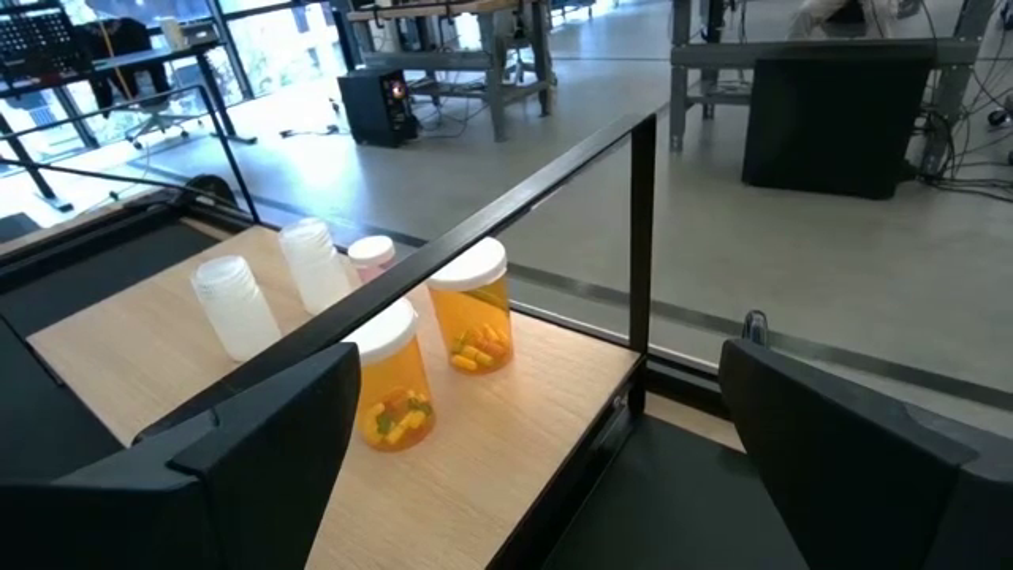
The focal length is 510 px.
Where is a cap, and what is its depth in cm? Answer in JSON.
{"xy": [477, 268], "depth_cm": 26.0}
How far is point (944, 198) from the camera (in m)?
2.212
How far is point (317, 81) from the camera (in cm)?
428.0
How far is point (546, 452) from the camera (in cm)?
24.2
